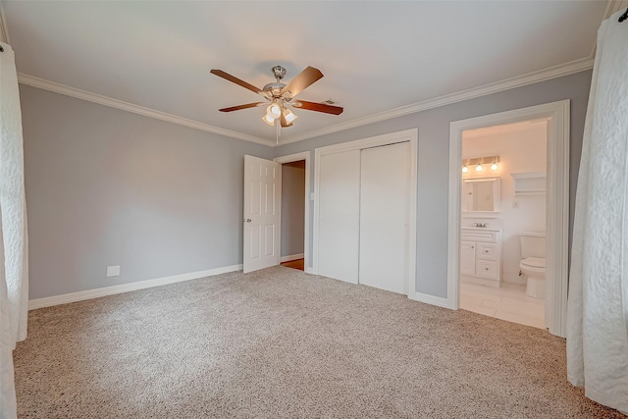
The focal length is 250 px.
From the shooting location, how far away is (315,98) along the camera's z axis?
293 cm

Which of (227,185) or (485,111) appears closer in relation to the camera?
(485,111)

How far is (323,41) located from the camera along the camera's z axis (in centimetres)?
192

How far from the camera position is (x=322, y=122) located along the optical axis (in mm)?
3729

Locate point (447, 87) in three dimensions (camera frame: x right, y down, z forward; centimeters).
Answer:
(141, -128, 262)

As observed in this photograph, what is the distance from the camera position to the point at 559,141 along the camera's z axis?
2225mm

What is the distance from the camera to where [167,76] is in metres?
2.46

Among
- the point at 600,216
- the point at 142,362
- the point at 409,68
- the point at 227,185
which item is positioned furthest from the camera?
the point at 227,185

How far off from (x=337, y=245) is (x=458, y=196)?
186 cm

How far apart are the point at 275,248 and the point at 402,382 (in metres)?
3.40

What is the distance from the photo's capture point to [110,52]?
82.7 inches

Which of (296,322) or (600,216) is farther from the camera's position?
(296,322)

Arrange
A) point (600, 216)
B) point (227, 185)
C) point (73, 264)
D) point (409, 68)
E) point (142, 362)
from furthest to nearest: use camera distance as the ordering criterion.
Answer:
point (227, 185) → point (73, 264) → point (409, 68) → point (142, 362) → point (600, 216)

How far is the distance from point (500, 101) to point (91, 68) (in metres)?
4.00

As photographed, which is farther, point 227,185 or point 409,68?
point 227,185

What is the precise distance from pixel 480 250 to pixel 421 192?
183cm

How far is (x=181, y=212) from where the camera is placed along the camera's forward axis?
12.1 feet

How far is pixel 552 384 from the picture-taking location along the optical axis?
1601 mm

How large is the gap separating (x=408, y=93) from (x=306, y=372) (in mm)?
2843

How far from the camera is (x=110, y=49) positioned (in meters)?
2.06

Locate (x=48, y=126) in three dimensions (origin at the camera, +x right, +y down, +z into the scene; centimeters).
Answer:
(-288, -91, 271)

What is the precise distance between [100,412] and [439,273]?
303 cm

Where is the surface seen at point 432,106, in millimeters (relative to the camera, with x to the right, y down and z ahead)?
(1394, -1215, 2943)
